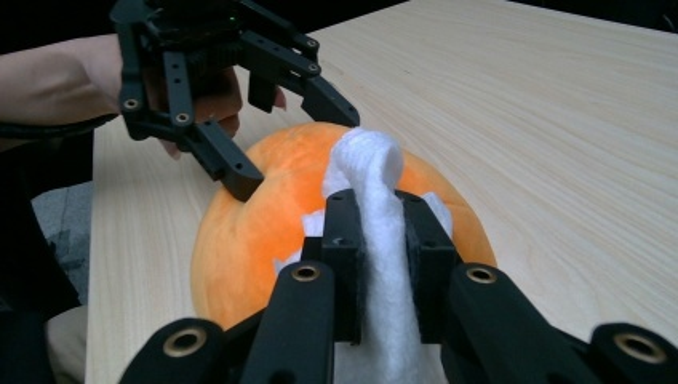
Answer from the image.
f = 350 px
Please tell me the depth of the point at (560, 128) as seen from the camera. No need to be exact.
It's about 28 cm away.

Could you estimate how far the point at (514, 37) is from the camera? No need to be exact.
I'd estimate 43 cm.

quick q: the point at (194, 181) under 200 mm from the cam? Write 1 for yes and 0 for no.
0

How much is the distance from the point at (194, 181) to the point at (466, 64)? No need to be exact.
That's roughly 32 cm.

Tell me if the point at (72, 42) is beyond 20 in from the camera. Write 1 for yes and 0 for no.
0

